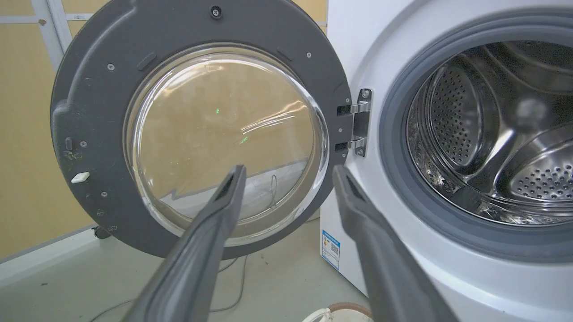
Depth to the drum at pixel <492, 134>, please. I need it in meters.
About 0.554m from the camera.
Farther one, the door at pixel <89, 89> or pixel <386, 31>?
pixel <386, 31>
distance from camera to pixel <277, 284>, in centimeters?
64.1cm, roughly.
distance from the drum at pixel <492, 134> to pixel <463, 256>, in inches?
That's roughly 15.4in.
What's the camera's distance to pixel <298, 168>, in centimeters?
Depth: 36.6cm.
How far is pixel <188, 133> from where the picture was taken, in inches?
It's 12.1in away.
